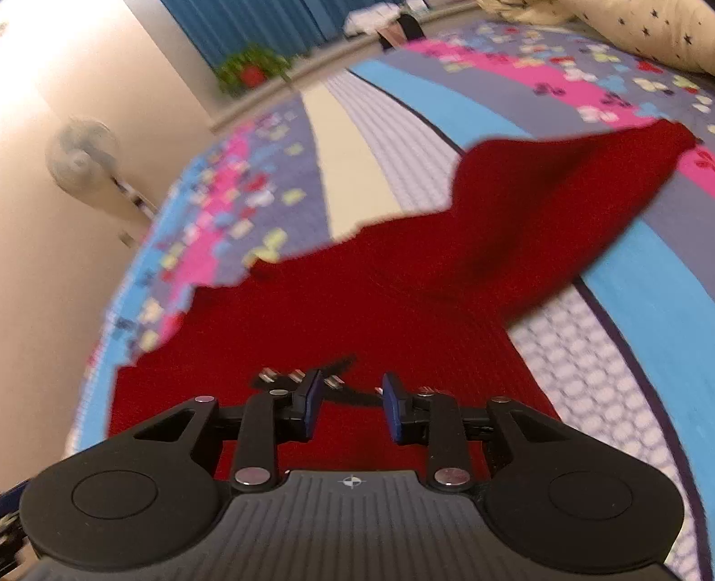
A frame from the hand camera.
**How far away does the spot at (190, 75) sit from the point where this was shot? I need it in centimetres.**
152.6

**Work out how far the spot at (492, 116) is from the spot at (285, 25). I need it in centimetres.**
212.3

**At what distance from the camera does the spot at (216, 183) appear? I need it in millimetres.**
840

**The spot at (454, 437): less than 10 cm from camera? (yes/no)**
yes

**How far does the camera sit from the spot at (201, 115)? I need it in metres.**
1.576

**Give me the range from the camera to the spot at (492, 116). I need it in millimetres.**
464

